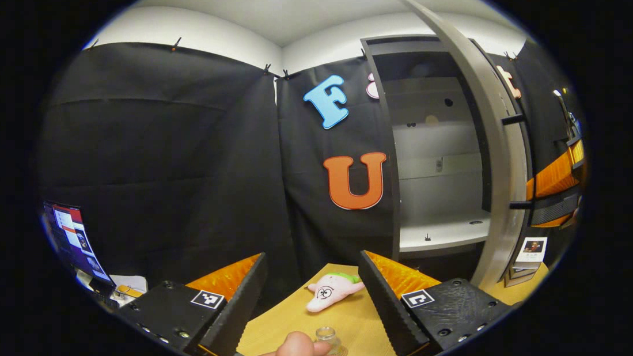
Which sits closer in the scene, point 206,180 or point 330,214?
point 206,180

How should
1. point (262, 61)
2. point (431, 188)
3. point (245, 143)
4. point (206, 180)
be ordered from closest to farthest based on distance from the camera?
point (431, 188) < point (206, 180) < point (245, 143) < point (262, 61)

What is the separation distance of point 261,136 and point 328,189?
1.666 ft

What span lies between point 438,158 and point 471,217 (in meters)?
0.271

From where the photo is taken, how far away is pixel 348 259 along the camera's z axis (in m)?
0.894

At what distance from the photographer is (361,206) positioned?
0.869 m

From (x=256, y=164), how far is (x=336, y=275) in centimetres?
72.9

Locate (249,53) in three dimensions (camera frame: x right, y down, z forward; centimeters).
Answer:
(-73.1, -151.6, 145.3)

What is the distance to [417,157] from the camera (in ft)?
1.907

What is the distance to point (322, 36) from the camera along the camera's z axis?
1542 millimetres

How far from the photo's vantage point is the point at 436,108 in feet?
1.771

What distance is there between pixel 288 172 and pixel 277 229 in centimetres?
38.4

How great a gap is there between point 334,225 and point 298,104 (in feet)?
2.814

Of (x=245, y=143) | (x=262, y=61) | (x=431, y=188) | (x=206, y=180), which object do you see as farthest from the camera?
(x=262, y=61)

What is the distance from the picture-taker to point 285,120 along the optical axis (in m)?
1.111

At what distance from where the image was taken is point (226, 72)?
2.627 ft

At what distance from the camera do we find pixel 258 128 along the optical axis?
989 millimetres

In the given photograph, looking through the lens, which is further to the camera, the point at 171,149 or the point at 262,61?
the point at 262,61

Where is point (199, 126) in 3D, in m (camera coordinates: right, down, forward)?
(-0.558, -0.273, 0.715)

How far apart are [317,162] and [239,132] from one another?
468 mm

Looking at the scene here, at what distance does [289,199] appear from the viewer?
3.566ft

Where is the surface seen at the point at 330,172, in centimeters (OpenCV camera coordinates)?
(7.2, -3.2, 95.9)

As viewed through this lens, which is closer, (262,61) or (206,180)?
(206,180)
